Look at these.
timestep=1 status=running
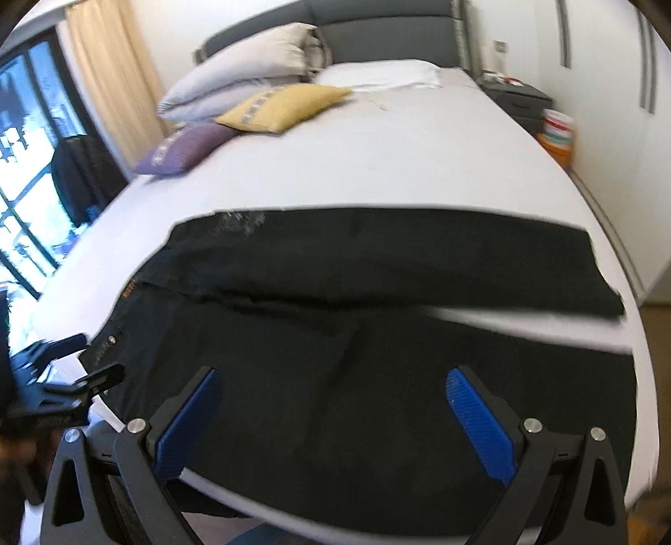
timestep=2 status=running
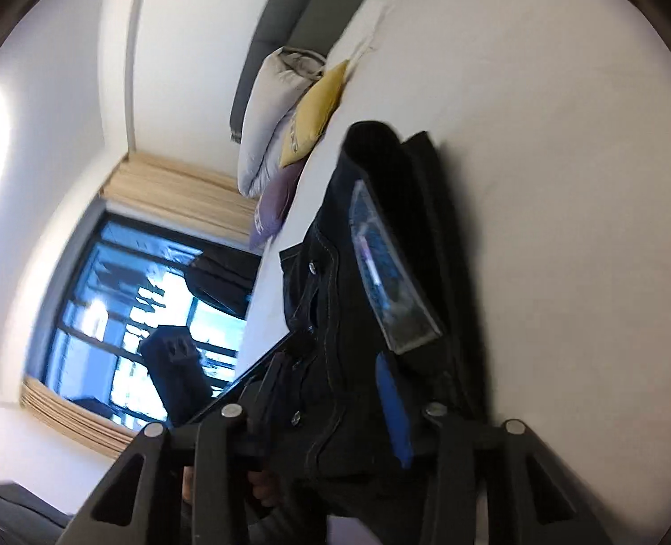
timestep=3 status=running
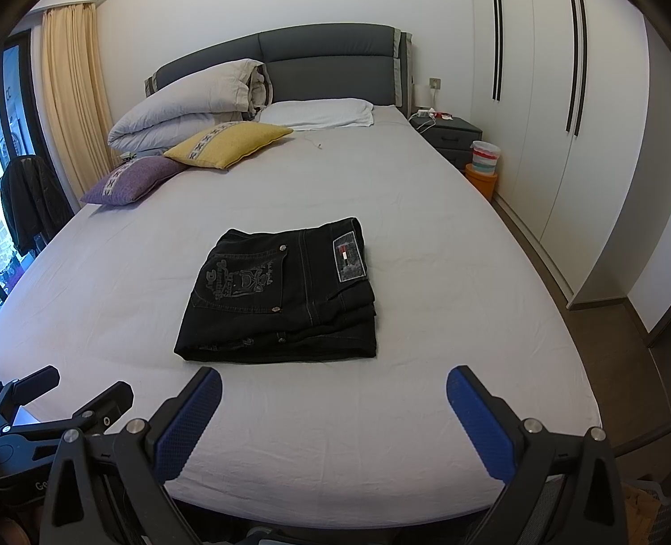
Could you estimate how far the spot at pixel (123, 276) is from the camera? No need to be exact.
The spot at pixel (123, 276) has a depth from the camera of 0.48 m.
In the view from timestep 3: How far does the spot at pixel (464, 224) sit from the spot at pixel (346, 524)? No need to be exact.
The segment joining the spot at pixel (346, 524) and the spot at pixel (464, 224) has a length of 0.57 m.
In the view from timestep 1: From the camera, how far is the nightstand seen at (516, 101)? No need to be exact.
The photo places the nightstand seen at (516, 101) at a depth of 1.21 m.
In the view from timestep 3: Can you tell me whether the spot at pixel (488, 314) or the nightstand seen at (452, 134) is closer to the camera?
From the camera's viewpoint, the closer of the spot at pixel (488, 314) and the nightstand seen at (452, 134) is the spot at pixel (488, 314).
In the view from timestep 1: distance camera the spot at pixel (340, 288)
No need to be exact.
The depth at the spot at pixel (340, 288) is 0.30 m.
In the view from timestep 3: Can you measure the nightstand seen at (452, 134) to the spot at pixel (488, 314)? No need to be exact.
Going straight from the nightstand seen at (452, 134) to the spot at pixel (488, 314) covers 1.76 m.
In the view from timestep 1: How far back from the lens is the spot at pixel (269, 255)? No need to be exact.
Looking through the camera, the spot at pixel (269, 255) is about 0.36 m away.
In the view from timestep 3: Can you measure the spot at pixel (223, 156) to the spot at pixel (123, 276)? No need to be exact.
The estimated distance from the spot at pixel (123, 276) to the spot at pixel (223, 156) is 0.60 m.
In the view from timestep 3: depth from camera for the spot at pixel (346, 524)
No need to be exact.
In camera coordinates, the spot at pixel (346, 524) has a depth of 0.18 m.
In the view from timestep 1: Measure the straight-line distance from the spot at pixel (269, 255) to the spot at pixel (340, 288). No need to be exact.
The distance separating the spot at pixel (269, 255) and the spot at pixel (340, 288) is roughly 0.11 m.
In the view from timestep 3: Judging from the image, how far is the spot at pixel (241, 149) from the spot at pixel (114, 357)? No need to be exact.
The direct distance between the spot at pixel (241, 149) and the spot at pixel (114, 357) works out to 0.87 m.
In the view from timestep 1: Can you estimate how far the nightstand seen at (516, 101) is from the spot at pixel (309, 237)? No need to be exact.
Between the spot at pixel (309, 237) and the nightstand seen at (516, 101), the distance is 1.79 m.
